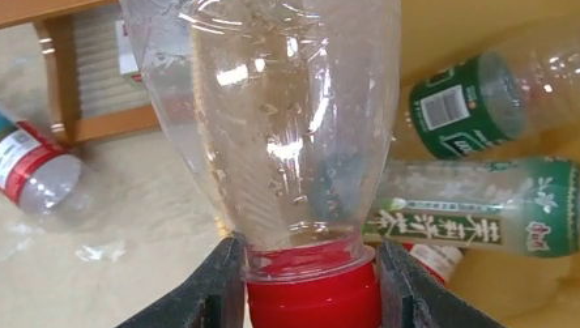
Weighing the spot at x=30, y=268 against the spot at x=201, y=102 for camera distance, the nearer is the spot at x=201, y=102.
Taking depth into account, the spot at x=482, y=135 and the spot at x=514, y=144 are 3cm apart.
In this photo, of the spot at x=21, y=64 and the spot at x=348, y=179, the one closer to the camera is the spot at x=348, y=179.
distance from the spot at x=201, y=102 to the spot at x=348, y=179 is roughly 4cm
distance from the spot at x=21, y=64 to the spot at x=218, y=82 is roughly 52cm
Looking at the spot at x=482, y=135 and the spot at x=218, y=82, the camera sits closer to the spot at x=218, y=82.
